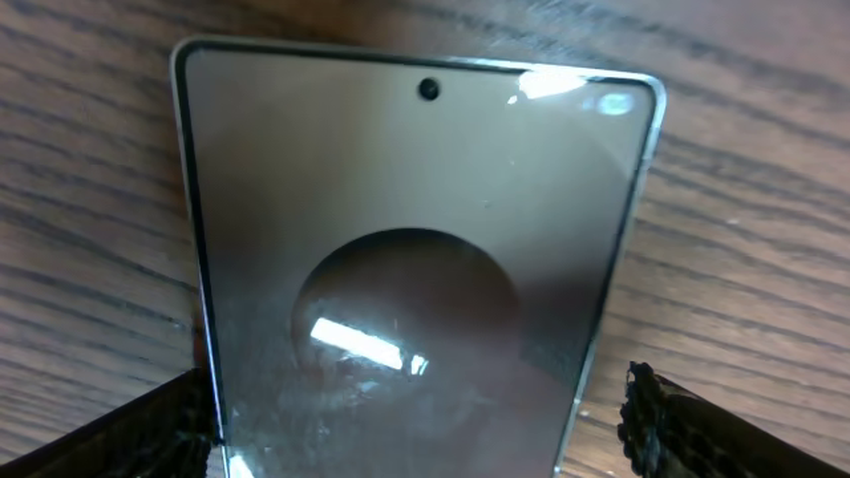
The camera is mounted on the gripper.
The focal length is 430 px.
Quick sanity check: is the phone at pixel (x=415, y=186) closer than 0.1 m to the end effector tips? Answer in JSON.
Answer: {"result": true}
